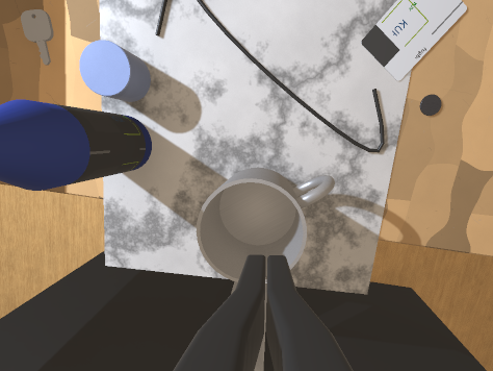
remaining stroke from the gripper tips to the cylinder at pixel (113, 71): 5.7 in.
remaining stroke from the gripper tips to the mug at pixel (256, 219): 7.1 in.
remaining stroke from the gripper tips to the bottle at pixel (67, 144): 2.5 in.
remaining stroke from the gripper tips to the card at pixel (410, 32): 7.0 in.
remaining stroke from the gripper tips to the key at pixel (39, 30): 7.2 in.
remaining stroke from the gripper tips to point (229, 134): 7.2 in.
